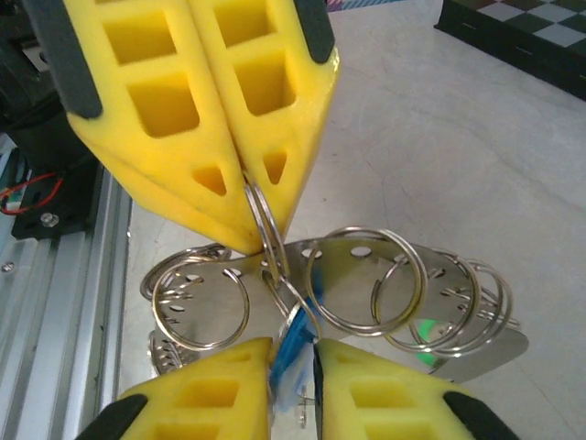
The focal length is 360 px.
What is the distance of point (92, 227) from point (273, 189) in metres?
0.308

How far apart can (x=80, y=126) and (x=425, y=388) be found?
77 millimetres

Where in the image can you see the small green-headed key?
[426,331]

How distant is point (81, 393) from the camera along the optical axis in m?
0.235

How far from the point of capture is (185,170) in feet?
0.212

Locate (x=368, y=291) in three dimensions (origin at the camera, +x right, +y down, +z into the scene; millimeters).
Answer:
(21, 19, 97)

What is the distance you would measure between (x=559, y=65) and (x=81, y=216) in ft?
1.682

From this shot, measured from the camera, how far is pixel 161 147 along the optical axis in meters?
0.064

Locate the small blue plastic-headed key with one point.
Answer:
[295,362]

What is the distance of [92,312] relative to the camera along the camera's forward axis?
0.886 feet

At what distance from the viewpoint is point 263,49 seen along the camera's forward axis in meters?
0.067

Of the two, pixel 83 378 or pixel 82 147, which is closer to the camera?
pixel 83 378

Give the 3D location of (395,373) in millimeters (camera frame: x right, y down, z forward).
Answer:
(21, 30, 71)

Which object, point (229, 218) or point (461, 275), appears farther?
point (461, 275)

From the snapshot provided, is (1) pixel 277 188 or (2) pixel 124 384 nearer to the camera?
(1) pixel 277 188

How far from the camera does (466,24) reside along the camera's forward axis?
46.3 cm

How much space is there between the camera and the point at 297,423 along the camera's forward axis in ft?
0.706

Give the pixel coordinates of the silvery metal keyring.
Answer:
(352, 297)

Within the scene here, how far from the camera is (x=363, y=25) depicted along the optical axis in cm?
53.0

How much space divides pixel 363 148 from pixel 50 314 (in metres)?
0.308
